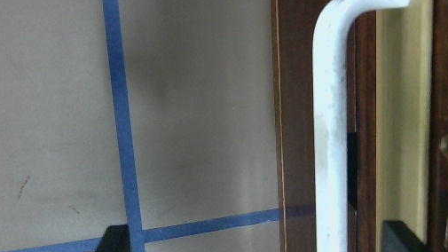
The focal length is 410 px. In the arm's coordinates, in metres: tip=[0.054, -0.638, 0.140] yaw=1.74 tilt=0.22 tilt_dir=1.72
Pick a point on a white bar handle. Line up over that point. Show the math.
White bar handle: pixel (331, 136)
Going straight down, the gripper lands at: (196, 141)
Gap right in the picture ~ 0.024 m
Gap up in the picture ~ 0.041 m
Picture right, in the arm's axes = (cos(yaw), sin(yaw)) = (cos(1.74), sin(1.74)) = (-0.168, 0.986)
Picture up, in the arm's axes = (-sin(yaw), cos(yaw)) = (-0.986, -0.168)
Move = gap right * picture right + gap up * picture up = 0.024 * (-0.168, 0.986) + 0.041 * (-0.986, -0.168) = (-0.044, 0.017) m
New position = tip + move = (0.054, -0.638) + (-0.044, 0.017) = (0.010, -0.621) m
Distance to move = sqrt((-0.044)**2 + 0.017**2) = 0.047 m
Lined up already (within 0.02 m)? 0.047 >= 0.02, so no
